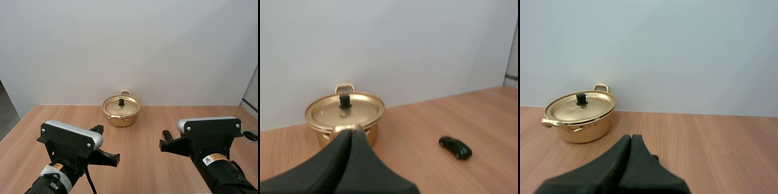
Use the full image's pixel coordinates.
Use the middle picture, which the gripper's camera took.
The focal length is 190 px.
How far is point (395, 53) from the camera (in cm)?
51.4
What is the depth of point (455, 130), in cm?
44.4
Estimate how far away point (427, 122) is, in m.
0.479
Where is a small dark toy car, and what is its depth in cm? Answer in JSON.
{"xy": [455, 147], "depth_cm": 35.5}
